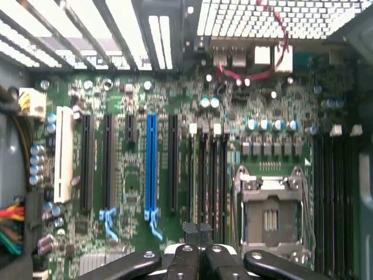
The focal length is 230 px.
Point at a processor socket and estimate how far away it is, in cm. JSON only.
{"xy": [269, 217], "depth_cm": 22.5}
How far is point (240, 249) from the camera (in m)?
0.22
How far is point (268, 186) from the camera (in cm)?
22.2
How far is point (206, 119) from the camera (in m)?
0.23
